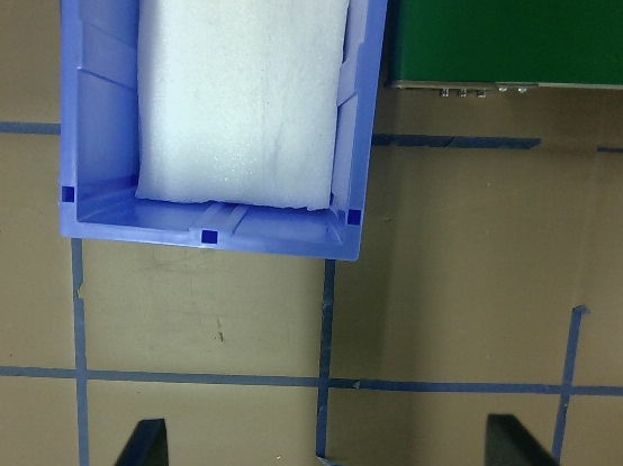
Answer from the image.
- whats the distance gripper tips -> the blue bin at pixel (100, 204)
Measure in cm.
- 28.1 centimetres.
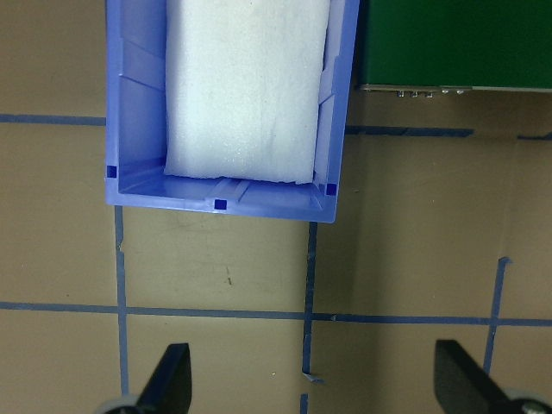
- whats the distance gripper tips -> the blue bin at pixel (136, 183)
Measure in cm.
- 28.0 centimetres.
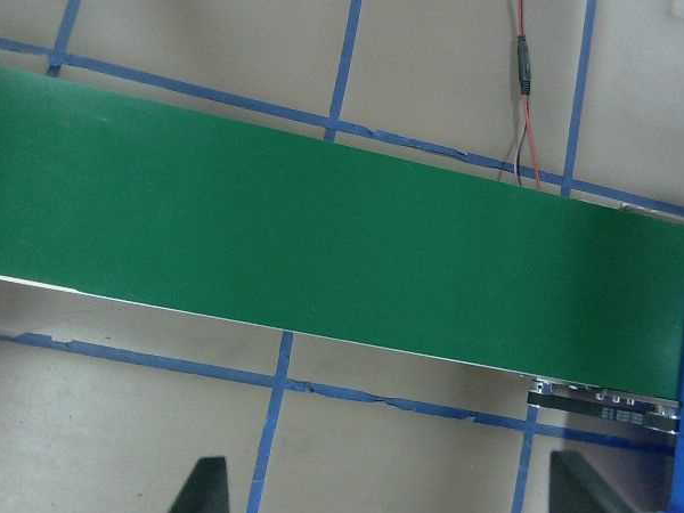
- whats the distance gripper tips -> the green conveyor belt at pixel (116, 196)
Measure in cm.
- 31.0 centimetres.
